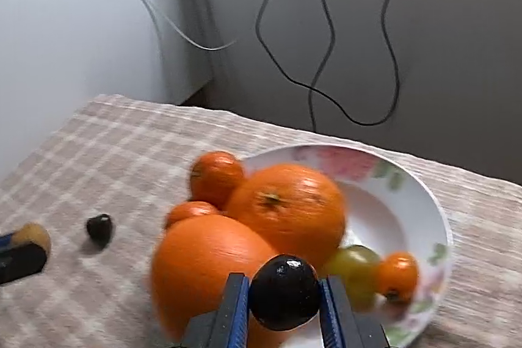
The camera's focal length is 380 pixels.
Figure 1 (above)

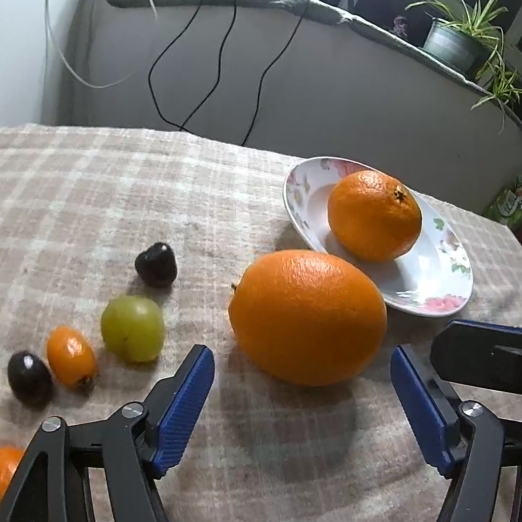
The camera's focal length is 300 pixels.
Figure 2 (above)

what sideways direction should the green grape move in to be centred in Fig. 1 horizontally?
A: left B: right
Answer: A
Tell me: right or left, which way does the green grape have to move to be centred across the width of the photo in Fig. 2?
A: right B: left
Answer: A
